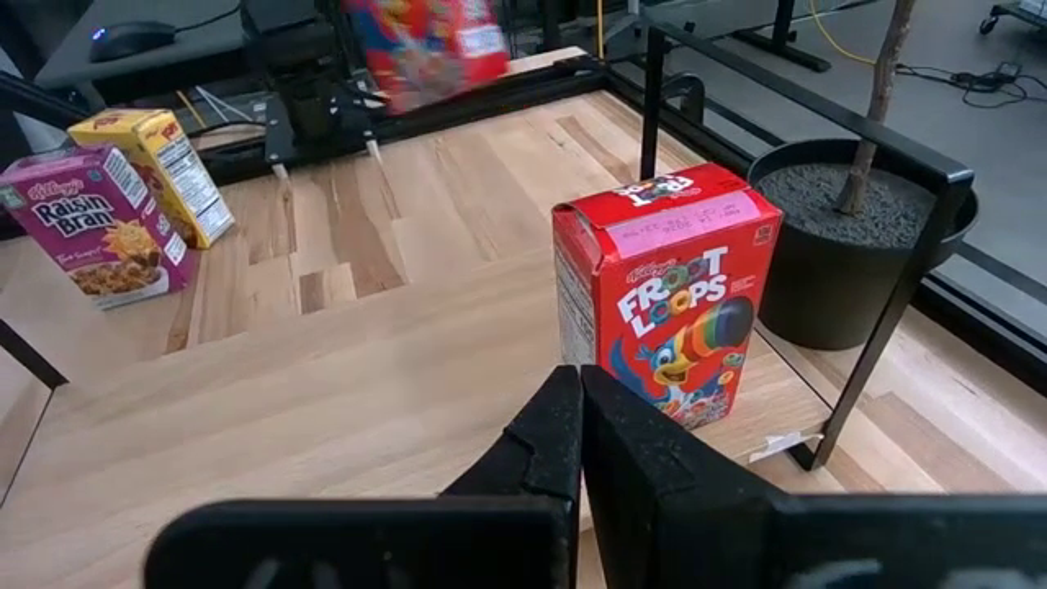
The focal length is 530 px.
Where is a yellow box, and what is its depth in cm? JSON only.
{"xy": [143, 131], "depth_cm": 42.7}
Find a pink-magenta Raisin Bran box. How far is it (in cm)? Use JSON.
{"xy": [74, 193], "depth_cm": 38.7}
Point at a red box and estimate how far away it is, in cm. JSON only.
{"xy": [663, 242], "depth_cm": 17.7}
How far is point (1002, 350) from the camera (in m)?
0.322
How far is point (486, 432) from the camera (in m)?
0.275
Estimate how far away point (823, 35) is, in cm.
303.6
